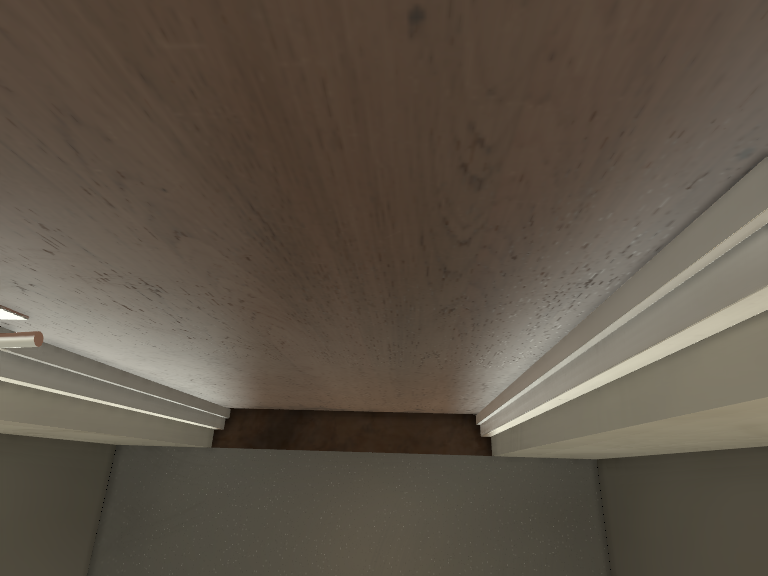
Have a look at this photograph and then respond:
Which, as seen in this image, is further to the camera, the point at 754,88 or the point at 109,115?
the point at 109,115

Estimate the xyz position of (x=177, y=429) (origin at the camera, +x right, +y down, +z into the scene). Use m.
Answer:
(-0.539, 0.369, 1.223)

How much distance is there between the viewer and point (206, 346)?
0.725 meters

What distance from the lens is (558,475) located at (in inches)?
53.26

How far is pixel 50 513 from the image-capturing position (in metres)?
1.185

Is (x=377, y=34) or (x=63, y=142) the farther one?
(x=63, y=142)

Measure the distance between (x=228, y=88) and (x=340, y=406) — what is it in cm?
120.0

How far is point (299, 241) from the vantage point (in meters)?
0.382

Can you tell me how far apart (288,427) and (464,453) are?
538 millimetres

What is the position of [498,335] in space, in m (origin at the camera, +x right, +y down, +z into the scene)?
(0.151, 0.063, 0.619)

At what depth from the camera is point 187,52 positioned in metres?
0.211

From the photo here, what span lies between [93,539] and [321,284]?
137.7cm

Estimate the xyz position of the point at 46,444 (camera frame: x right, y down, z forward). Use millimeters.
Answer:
(-843, 391, 1170)

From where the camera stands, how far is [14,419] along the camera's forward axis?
72.0cm

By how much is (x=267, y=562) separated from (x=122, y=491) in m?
0.491

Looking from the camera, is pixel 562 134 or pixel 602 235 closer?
pixel 562 134

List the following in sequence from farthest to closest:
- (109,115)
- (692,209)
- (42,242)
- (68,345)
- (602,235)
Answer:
(68,345) → (42,242) → (602,235) → (692,209) → (109,115)

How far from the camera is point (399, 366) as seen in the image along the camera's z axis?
2.683ft

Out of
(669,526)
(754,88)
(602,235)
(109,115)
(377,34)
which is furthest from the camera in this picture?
(669,526)

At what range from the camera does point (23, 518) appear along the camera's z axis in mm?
1102

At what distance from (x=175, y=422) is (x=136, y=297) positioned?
81.2 centimetres

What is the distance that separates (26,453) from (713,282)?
4.555 ft

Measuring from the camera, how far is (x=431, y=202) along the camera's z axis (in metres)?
0.321
